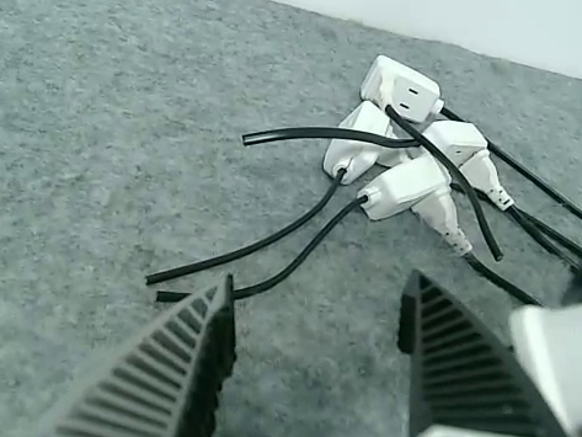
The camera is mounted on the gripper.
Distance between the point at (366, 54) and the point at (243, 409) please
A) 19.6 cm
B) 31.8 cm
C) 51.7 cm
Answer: B
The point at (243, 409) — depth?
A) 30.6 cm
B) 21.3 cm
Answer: B
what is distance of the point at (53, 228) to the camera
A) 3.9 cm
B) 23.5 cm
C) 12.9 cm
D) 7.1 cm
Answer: B
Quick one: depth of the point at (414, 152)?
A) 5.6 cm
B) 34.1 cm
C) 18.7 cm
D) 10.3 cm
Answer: B
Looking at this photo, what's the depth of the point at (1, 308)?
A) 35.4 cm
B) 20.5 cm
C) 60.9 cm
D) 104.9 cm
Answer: B
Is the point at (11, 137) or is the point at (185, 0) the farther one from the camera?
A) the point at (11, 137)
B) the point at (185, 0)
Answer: B
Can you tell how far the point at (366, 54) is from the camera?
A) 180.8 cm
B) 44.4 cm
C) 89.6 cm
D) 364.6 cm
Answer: B
